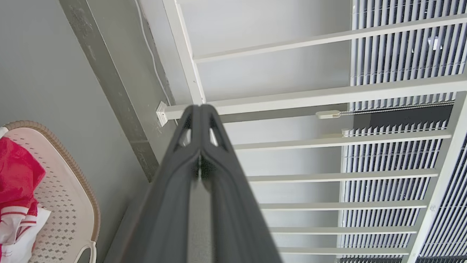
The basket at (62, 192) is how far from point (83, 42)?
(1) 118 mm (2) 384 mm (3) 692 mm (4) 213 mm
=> 2
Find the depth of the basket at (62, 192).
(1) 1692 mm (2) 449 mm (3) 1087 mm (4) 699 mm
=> 2
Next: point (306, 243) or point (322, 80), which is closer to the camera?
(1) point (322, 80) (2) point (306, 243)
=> 1
